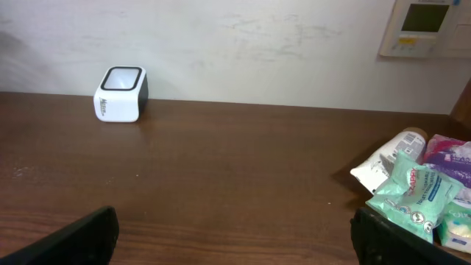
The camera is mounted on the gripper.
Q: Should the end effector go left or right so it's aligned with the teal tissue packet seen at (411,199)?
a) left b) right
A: b) right
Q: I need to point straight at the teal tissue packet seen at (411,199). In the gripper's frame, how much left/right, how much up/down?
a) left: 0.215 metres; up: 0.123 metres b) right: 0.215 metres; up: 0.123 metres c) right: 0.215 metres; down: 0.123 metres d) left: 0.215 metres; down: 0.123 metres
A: c) right: 0.215 metres; down: 0.123 metres
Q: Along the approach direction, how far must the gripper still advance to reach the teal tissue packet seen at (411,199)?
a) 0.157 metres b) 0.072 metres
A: a) 0.157 metres
